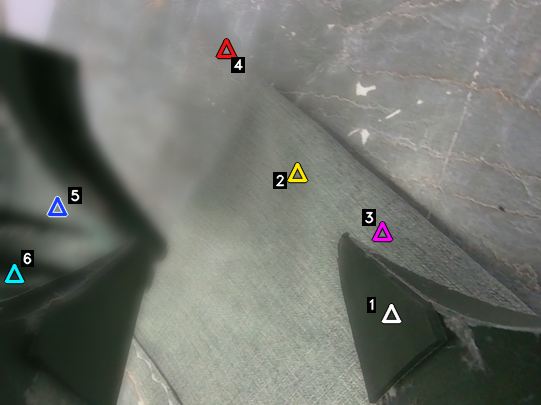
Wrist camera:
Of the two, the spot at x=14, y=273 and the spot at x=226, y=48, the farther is the spot at x=226, y=48.
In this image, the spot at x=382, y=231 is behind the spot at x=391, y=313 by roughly 9cm.
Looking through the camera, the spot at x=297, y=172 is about 22cm away.
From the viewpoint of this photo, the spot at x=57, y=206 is 15cm away.
